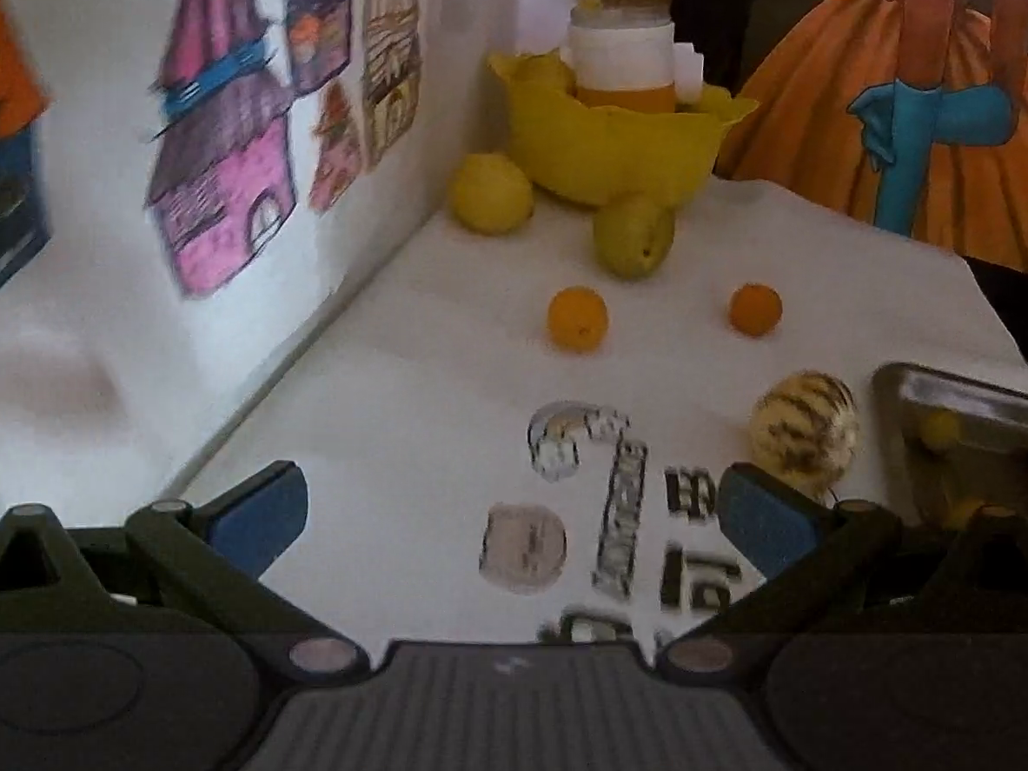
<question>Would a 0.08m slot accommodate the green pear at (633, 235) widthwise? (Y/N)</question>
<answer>Y</answer>
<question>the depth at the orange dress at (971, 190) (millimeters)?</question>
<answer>I'd estimate 735mm.</answer>
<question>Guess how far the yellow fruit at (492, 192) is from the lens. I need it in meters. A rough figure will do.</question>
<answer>0.44m.</answer>
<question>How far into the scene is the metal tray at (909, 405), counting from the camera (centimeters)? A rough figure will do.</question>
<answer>The depth is 33cm.</answer>
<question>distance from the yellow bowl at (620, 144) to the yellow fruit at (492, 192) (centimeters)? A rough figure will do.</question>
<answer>10cm or so.</answer>
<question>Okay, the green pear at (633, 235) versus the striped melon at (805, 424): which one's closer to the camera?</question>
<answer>The striped melon, it seems.</answer>
